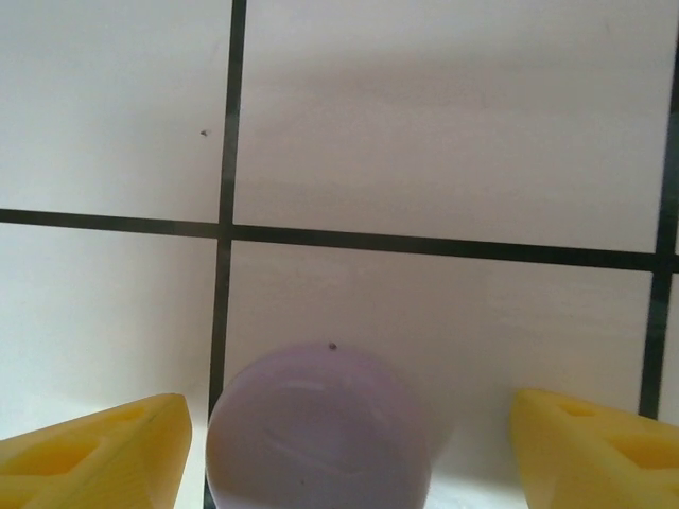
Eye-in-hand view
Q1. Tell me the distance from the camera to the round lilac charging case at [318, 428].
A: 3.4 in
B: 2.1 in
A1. A: 3.4 in

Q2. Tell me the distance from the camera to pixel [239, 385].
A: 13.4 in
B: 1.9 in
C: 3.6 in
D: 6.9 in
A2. C: 3.6 in

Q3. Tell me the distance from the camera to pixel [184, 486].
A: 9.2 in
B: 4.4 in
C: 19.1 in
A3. B: 4.4 in

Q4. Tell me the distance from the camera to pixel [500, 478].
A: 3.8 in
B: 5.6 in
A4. A: 3.8 in

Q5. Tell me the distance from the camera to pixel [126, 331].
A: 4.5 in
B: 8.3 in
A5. A: 4.5 in

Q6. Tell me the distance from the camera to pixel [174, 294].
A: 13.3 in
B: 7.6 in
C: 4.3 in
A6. C: 4.3 in

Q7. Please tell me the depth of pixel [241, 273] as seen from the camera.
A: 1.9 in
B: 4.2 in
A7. B: 4.2 in

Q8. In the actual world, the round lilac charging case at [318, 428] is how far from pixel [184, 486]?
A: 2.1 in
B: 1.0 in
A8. A: 2.1 in

